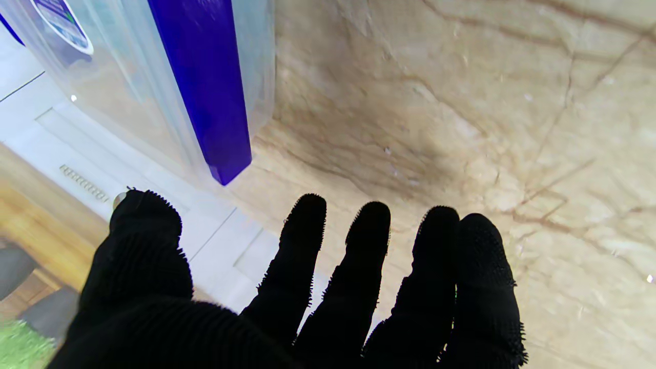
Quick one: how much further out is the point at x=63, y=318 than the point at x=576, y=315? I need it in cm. 12.3 centimeters
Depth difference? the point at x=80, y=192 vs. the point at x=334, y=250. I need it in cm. 5.0 centimeters
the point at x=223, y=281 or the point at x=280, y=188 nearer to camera The point at x=280, y=188
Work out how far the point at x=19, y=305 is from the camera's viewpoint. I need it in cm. 30.0 centimeters
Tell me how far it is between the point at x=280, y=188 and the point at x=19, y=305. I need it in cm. 31.7 centimeters
